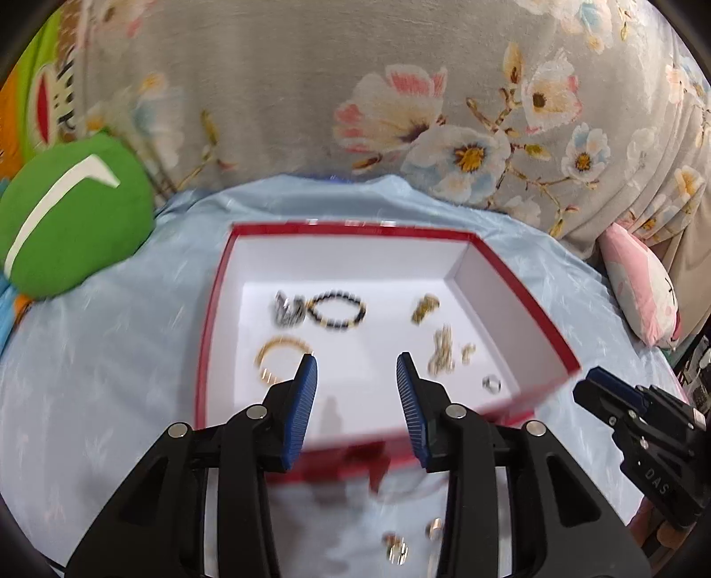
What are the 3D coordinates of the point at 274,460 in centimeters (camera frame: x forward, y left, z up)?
(6.2, 2.2, -4.7)

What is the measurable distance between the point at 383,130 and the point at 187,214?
37.4cm

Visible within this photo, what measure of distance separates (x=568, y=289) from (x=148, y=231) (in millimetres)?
846

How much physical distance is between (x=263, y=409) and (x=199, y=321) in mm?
256

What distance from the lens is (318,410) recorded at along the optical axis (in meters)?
0.23

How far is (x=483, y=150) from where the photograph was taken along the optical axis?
0.43 meters

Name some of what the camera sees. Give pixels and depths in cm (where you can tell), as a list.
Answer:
- pearl strand (442,351)
- black bead bracelet (339,310)
- gold bangle (280,358)
- silver ring (492,383)
- pink pillow (640,289)
- red box (518,292): 28.9 cm

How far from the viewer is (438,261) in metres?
0.38

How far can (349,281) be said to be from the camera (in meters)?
0.37

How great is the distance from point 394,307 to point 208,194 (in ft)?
1.33

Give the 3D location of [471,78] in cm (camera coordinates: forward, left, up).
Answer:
(31.9, -18.9, 34.4)

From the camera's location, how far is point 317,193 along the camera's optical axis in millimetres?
428

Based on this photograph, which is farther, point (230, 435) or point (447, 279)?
point (447, 279)

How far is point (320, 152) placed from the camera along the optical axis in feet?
1.43

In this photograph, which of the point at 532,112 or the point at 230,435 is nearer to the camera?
the point at 230,435

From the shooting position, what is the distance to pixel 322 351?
11.12 inches

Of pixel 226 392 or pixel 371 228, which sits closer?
pixel 226 392

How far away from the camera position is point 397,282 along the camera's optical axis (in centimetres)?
38.8
